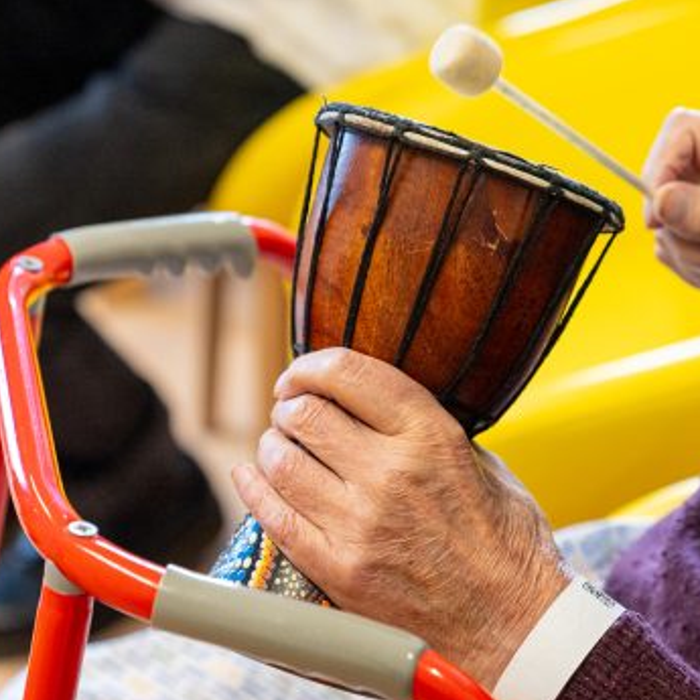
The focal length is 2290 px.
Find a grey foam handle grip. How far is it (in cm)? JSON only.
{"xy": [291, 634], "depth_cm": 96.7}
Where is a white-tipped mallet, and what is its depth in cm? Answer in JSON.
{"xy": [485, 72], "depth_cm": 112.9}
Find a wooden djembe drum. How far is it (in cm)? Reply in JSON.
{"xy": [433, 274], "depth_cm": 105.1}
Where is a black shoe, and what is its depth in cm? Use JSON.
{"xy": [134, 532], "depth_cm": 211.3}
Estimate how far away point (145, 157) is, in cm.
199.3
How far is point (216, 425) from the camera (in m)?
2.590
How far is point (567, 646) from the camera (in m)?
1.064
